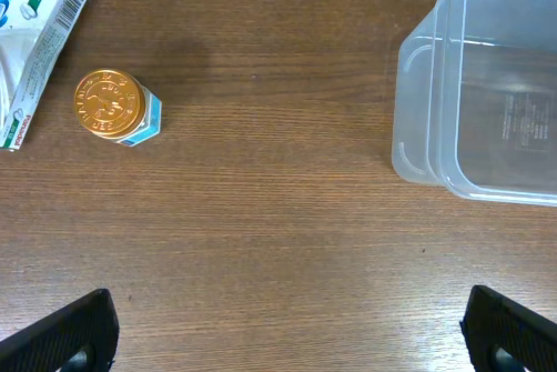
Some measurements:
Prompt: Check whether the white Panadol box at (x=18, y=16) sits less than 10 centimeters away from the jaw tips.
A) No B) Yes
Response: A

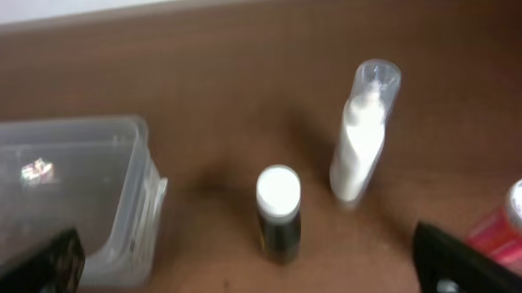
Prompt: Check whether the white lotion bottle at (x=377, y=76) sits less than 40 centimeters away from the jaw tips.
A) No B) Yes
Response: B

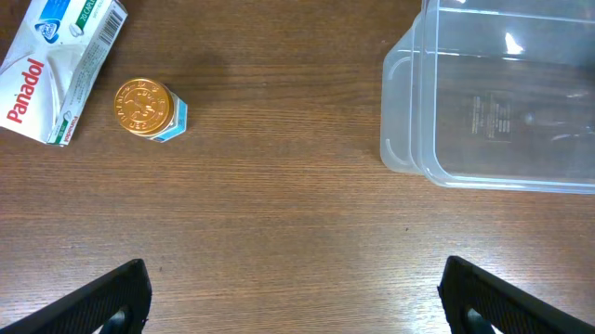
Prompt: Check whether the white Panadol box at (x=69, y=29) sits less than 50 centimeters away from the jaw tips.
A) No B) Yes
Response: B

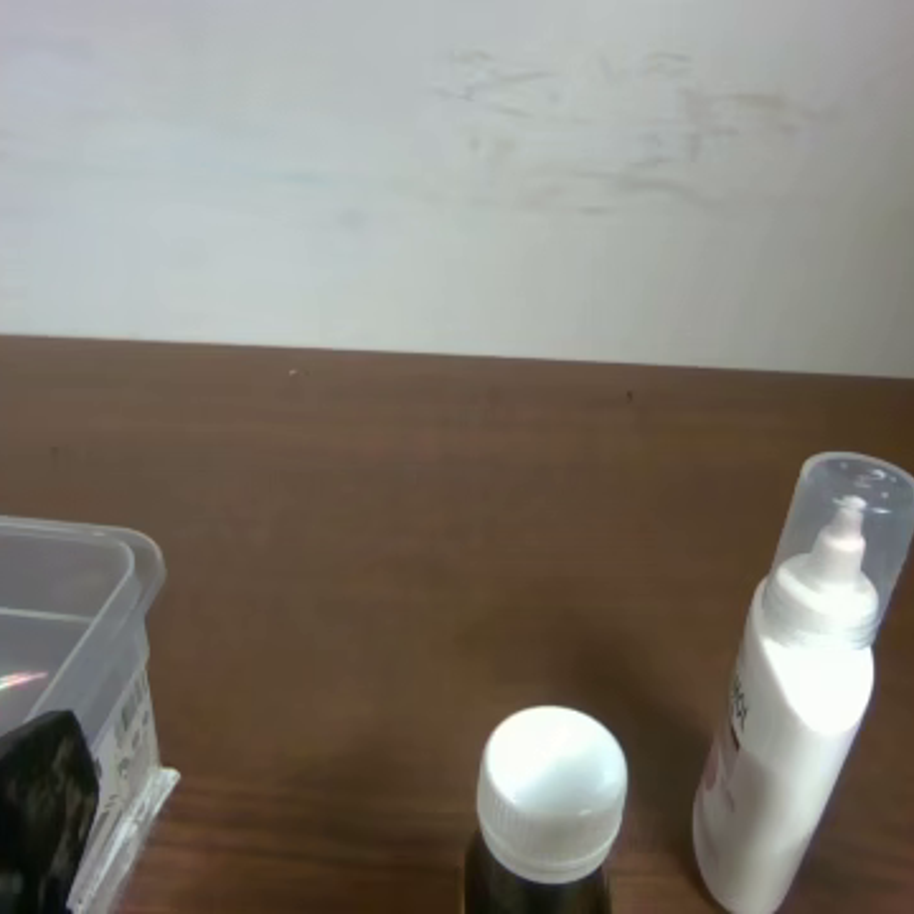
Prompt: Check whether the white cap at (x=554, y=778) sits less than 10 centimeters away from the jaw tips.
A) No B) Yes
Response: B

